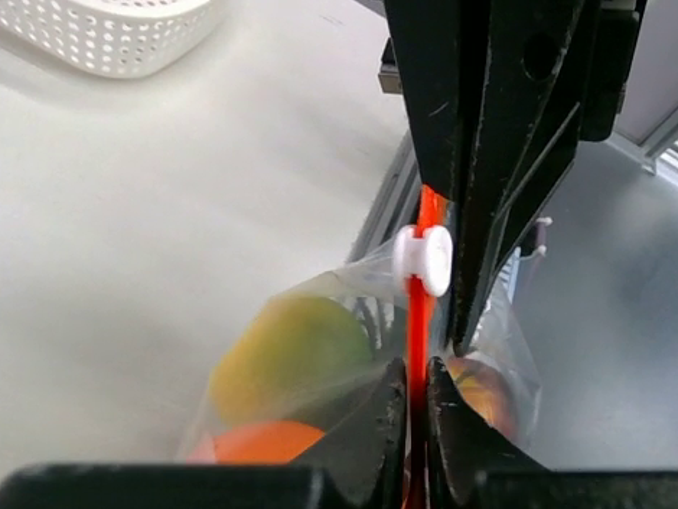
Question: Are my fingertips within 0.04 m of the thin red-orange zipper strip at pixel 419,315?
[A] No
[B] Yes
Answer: [B] Yes

